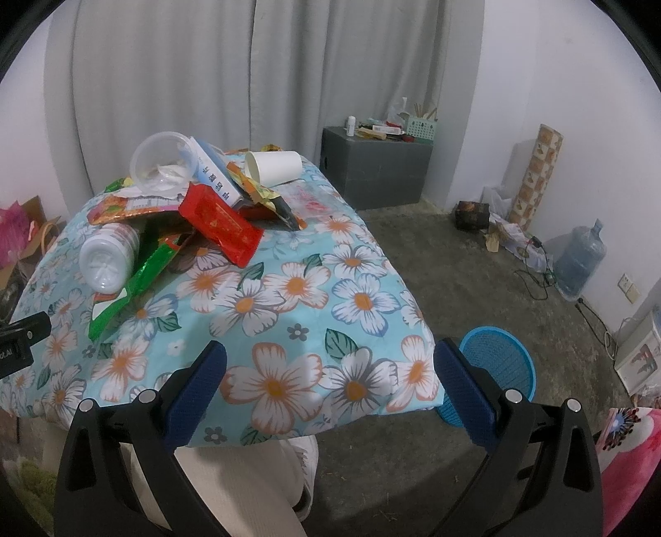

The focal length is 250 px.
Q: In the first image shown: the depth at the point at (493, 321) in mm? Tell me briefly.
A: Somewhere near 823 mm.
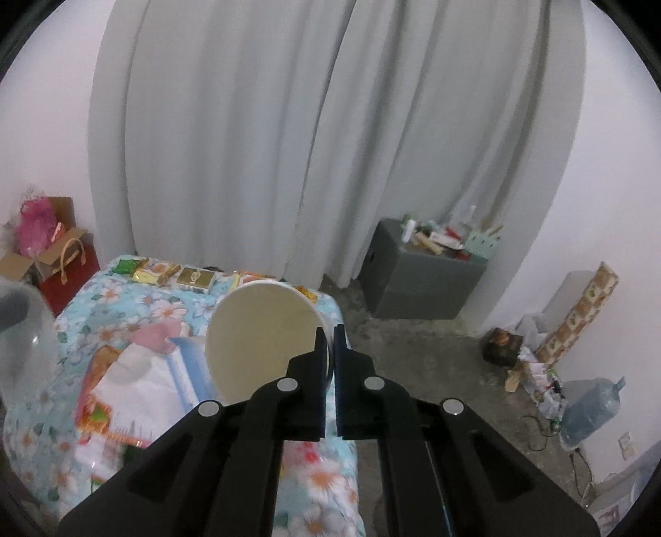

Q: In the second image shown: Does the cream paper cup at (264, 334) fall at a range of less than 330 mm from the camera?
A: yes
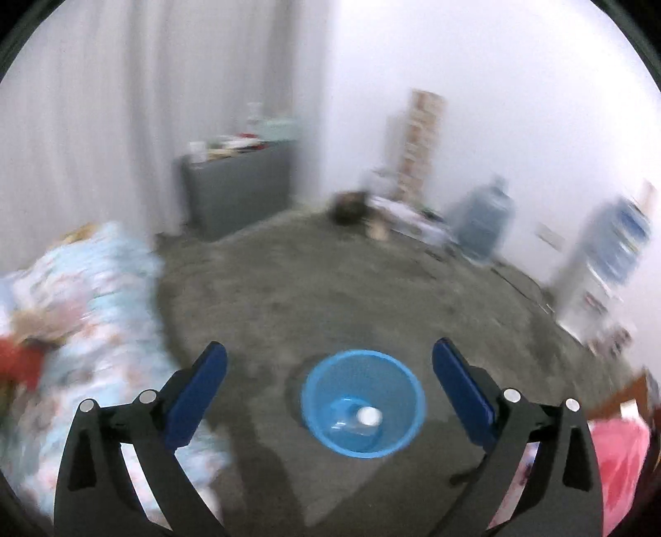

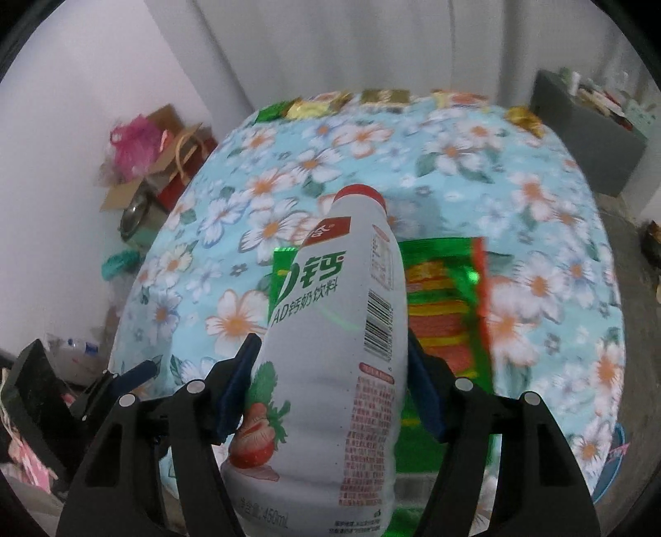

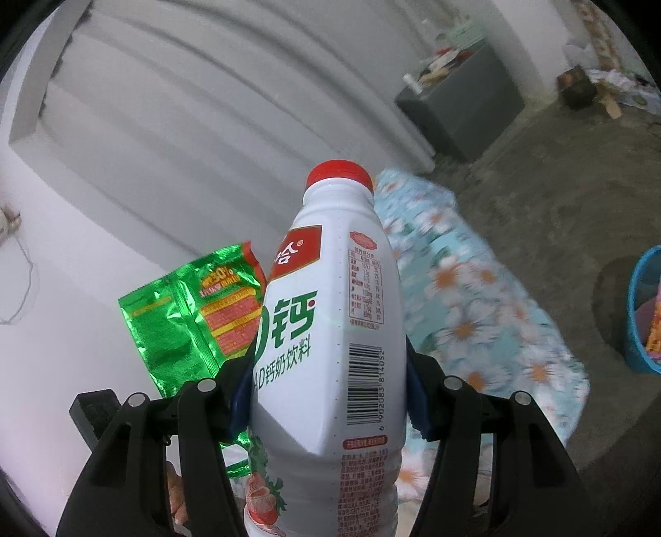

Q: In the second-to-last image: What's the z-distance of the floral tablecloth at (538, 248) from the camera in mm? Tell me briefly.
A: About 174 mm from the camera.
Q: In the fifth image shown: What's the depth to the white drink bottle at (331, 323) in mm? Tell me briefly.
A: 80 mm from the camera.
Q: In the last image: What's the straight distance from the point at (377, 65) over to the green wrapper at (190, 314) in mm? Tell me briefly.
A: approx 1340 mm
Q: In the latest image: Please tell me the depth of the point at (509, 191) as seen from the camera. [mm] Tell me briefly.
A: 764 mm, roughly.
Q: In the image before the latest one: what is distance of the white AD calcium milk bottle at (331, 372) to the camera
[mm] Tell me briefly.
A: 72 mm.
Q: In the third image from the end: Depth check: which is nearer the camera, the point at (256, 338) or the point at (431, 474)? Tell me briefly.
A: the point at (431, 474)
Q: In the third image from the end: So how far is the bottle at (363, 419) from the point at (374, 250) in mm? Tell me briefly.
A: roughly 821 mm
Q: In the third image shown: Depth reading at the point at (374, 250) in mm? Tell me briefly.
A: 1204 mm.
